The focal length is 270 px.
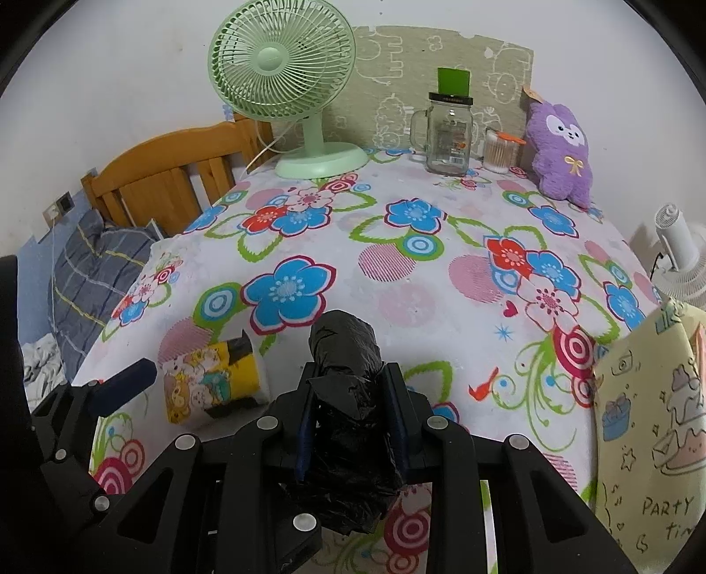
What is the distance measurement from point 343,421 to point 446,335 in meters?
0.124

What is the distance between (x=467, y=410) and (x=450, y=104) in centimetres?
40.8

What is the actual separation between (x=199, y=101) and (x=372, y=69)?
1.417 feet

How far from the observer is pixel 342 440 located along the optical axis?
3.61 inches

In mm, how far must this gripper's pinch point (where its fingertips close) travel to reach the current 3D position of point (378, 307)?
95

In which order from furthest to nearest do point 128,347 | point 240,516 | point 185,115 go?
point 185,115, point 128,347, point 240,516

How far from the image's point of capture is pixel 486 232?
0.920ft

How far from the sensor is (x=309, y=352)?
0.192 meters

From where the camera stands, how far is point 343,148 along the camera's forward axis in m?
0.459

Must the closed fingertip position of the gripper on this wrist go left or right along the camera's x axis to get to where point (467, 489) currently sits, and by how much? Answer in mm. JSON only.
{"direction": "right", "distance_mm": 27}

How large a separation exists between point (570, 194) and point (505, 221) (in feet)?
0.712

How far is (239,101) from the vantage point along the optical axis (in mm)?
296

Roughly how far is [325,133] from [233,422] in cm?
57.8

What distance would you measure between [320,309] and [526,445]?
180mm

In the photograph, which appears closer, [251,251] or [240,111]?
[251,251]

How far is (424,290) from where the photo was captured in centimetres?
22.6

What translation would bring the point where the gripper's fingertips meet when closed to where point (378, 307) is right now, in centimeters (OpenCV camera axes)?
(2.1, -3.3, 8.7)

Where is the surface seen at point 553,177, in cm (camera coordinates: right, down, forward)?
(34.8, -21.4, 33.2)

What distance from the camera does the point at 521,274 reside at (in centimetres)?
22.8

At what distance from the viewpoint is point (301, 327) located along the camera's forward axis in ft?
0.682

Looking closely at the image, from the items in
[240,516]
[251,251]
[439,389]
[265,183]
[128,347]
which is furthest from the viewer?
[265,183]

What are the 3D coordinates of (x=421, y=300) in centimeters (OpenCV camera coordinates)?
(5.8, -0.2, 21.8)

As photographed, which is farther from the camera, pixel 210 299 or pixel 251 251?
pixel 251 251

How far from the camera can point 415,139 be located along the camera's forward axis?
476 millimetres

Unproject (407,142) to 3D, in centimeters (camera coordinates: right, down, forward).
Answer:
(12.1, -33.9, 49.7)

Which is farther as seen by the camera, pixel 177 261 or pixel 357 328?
pixel 177 261

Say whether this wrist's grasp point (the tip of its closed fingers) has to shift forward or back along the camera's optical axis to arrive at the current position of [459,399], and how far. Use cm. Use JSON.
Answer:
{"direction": "forward", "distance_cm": 2.9}
